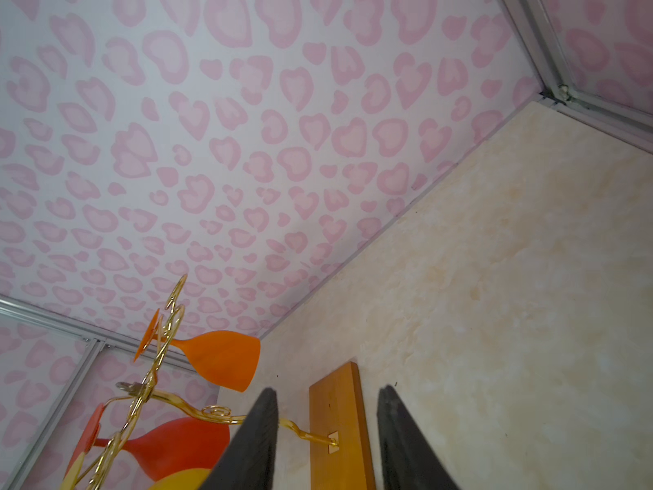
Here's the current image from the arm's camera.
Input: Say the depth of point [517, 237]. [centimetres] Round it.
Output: 39 centimetres
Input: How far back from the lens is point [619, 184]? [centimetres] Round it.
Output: 33 centimetres
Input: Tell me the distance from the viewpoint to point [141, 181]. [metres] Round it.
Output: 0.58 metres
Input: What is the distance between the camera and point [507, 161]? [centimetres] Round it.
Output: 46 centimetres
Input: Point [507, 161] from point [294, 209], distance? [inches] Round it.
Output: 16 inches
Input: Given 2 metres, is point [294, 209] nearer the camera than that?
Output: Yes
